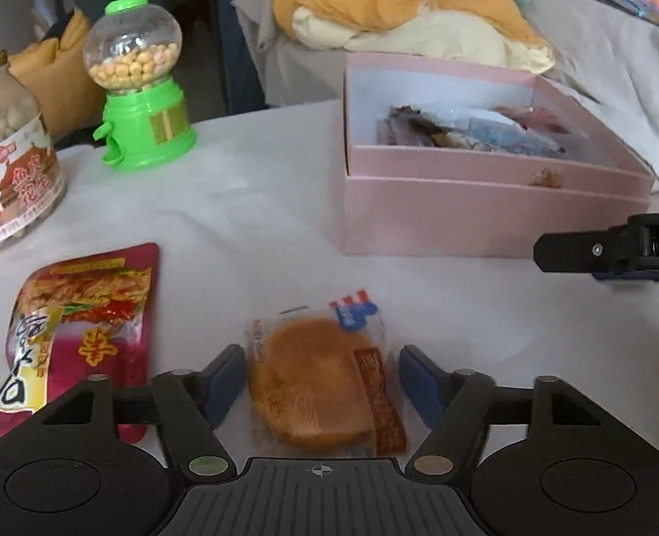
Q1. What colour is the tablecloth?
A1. The tablecloth is white.

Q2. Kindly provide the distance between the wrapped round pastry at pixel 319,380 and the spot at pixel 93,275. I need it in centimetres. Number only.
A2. 15.0

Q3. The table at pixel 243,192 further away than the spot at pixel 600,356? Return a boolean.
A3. True

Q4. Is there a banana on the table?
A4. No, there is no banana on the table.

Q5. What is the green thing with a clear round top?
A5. A candy dispenser

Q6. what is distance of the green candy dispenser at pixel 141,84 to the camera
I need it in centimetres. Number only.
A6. 25.6

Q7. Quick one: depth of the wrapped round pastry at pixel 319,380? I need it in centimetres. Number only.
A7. 12.6

